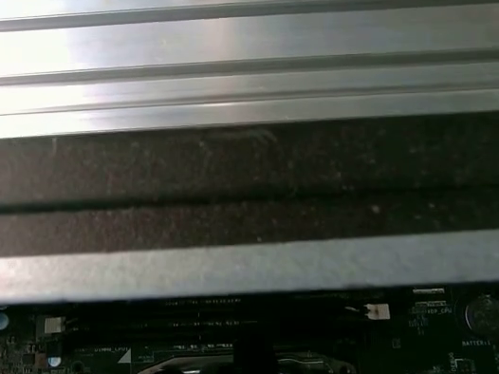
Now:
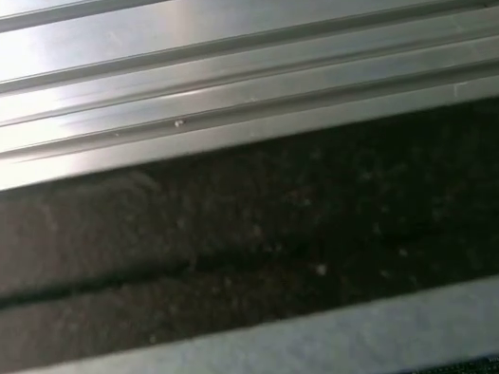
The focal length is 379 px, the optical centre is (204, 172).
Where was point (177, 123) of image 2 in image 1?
hidden
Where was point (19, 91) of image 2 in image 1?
[72, 82]
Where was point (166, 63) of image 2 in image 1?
[209, 74]
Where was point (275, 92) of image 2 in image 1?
[306, 113]
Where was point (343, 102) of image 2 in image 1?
hidden
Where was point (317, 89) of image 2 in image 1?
[345, 115]
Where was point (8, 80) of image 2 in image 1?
[63, 71]
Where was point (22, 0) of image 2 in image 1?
[86, 1]
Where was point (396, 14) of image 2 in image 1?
[426, 56]
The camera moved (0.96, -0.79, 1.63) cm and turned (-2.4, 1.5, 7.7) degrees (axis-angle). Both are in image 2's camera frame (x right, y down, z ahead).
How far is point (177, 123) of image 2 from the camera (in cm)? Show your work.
Same point in image 1: hidden, so can't triangulate
Depth by eye ≈ 21.3 cm
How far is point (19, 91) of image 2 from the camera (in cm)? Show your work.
Same point in image 1: (72, 82)
Lens distortion: small
With the camera's turn undone = (72, 82) rotated by (2.4, -1.5, -7.7) degrees = (47, 84)
Shift in x = 47 - 19 = 28 px
Pixels from centre = 47 - 204 = -157 px
Depth = (focal length × move right - pixels from centre × move ahead) / shift = (379 × 0.96 - (-157) × 1.63) / 28 = (363.84 - (-255.91)) / 28 = 619.75 / 28 = 22.1 cm
